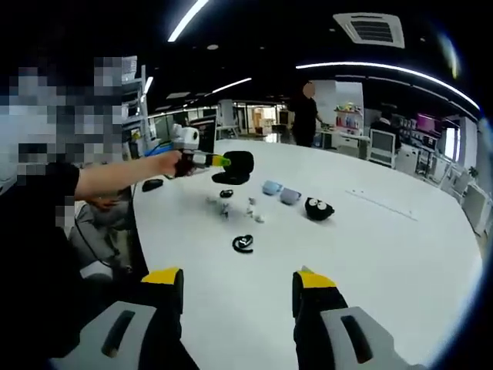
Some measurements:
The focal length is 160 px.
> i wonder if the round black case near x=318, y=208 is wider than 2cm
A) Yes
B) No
A) Yes
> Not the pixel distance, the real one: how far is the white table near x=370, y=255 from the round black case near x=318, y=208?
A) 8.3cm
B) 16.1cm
B) 16.1cm
